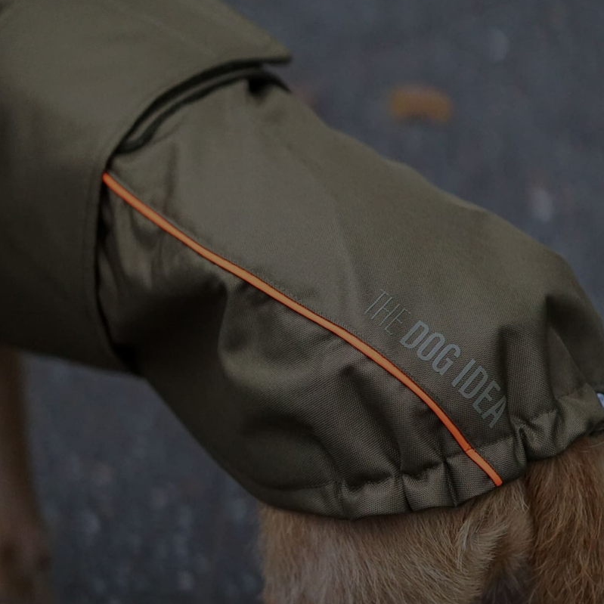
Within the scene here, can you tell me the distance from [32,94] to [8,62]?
0.07 meters

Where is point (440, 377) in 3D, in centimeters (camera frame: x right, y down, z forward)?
(16, 9, 114)

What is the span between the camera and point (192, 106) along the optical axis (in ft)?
4.54

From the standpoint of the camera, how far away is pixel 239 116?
4.50ft

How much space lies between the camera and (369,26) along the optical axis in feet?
11.2

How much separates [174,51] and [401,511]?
2.35 ft

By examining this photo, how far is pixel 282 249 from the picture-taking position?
1.21 metres

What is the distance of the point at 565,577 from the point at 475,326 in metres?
0.36

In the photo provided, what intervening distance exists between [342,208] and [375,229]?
5 centimetres

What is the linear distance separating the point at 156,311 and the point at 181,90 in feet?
1.04

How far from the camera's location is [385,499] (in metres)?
1.16

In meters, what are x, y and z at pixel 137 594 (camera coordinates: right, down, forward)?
(-0.36, 0.64, 2.22)

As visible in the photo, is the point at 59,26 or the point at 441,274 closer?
the point at 441,274

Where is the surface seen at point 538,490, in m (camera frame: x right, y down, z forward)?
(0.28, 0.23, 1.21)

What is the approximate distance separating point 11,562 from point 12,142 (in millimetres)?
1061

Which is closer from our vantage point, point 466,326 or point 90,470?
point 466,326

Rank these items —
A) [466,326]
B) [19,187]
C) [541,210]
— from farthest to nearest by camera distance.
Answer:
[541,210]
[19,187]
[466,326]

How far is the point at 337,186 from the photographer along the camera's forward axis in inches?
50.2

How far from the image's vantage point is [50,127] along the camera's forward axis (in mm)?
1365

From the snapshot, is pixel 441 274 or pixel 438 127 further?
pixel 438 127

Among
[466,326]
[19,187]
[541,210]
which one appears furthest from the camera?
[541,210]

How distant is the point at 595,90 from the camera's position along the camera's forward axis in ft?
10.4

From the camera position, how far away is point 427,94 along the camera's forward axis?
3.18 m
